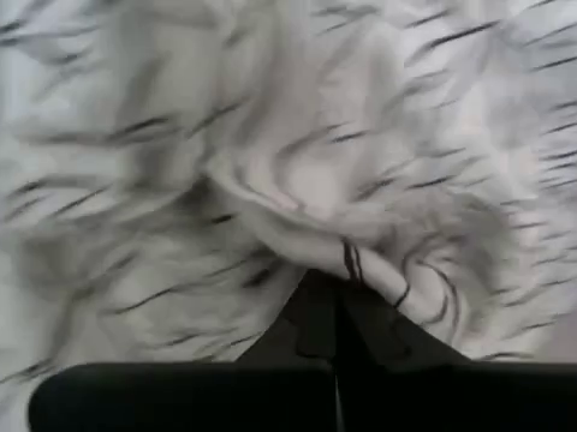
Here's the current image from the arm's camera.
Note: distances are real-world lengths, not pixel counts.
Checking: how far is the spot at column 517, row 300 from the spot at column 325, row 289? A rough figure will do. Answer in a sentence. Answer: The 3D distance between the spot at column 517, row 300 and the spot at column 325, row 289 comes to 11 cm.
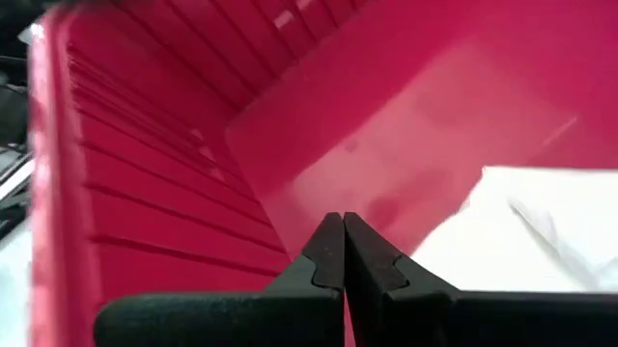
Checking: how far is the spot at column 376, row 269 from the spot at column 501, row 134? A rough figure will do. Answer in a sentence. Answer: The 3D distance between the spot at column 376, row 269 and the spot at column 501, row 134 comes to 27 cm.
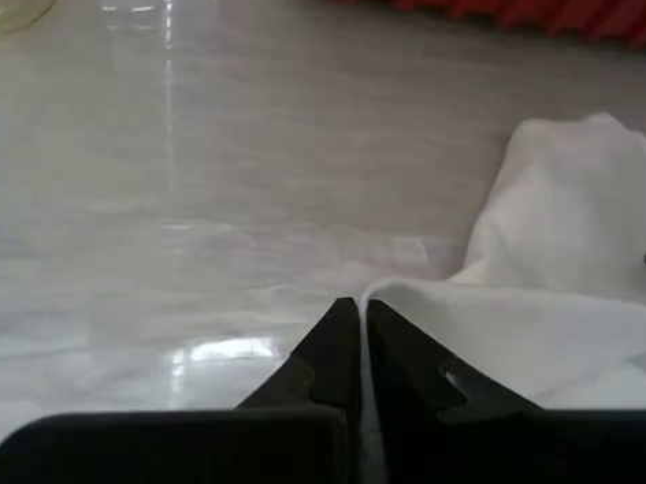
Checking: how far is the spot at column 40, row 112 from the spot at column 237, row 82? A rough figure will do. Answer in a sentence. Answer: The 3D distance between the spot at column 40, row 112 and the spot at column 237, row 82 comes to 9 cm.
